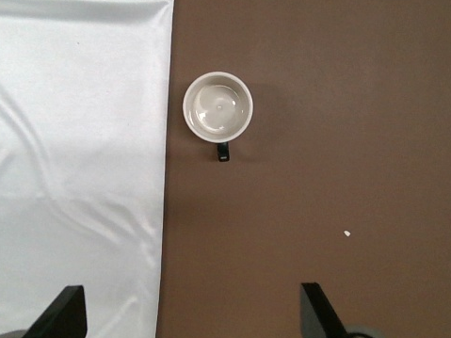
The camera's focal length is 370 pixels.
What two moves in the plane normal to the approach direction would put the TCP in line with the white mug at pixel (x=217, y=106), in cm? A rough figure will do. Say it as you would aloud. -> right by two centimetres and up by nine centimetres
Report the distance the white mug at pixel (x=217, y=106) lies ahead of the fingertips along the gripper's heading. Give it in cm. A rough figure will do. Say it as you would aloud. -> forty-two centimetres
